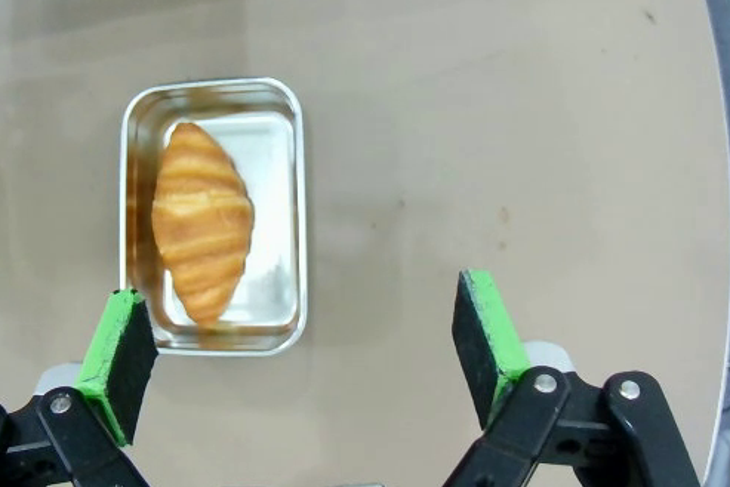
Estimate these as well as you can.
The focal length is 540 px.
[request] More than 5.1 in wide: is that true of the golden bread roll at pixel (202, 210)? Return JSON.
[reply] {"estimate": false}
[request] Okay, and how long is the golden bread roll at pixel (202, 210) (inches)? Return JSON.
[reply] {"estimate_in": 5.0}
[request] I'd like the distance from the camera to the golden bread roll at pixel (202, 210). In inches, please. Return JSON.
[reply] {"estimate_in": 14.0}
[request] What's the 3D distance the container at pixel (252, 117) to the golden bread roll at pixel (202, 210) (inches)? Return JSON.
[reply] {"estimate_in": 3.4}
